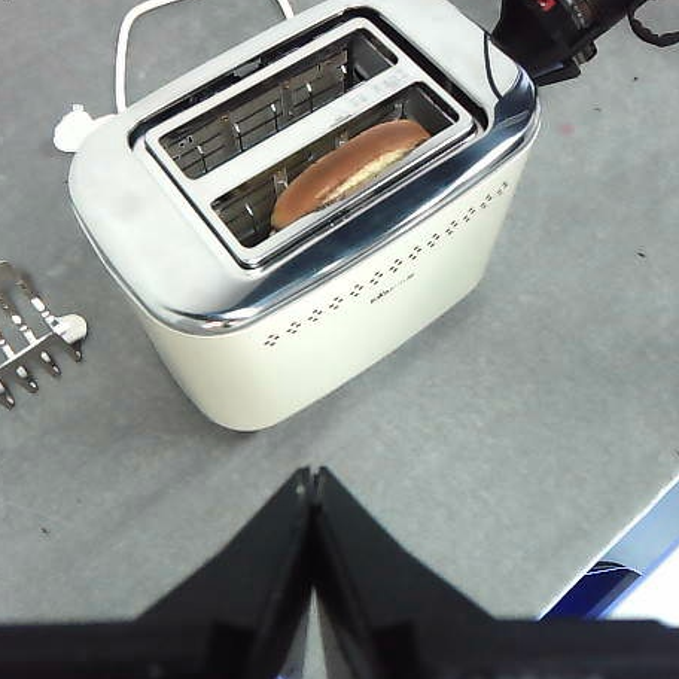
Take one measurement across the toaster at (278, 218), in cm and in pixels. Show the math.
Physical size: about 24.5 cm
Edges: (136, 306), (521, 71)
Size in the image = sqrt((521 - 136)^2 + (306 - 71)^2) = 451 px
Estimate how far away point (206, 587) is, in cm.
8.6
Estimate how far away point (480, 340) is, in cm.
50.4
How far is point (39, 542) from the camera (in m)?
0.454
